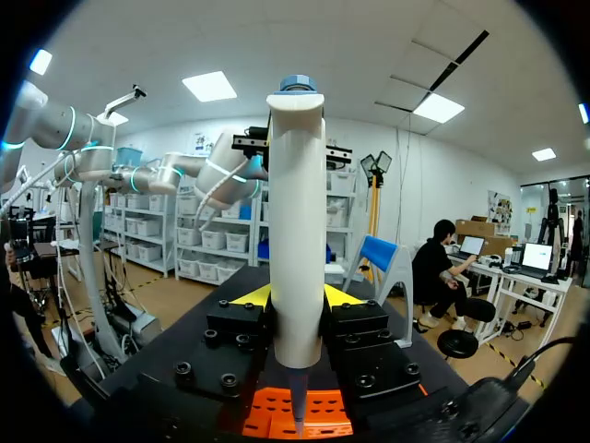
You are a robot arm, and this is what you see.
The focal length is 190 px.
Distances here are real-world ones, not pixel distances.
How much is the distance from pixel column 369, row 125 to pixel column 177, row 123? 3.45 m
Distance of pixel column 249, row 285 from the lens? 0.79 m
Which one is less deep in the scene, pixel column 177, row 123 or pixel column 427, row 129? pixel column 427, row 129
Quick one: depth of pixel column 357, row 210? 2.73 m
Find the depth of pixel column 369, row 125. 2.72 m
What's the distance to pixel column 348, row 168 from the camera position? 2.72 m
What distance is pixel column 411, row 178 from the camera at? 2.71 m
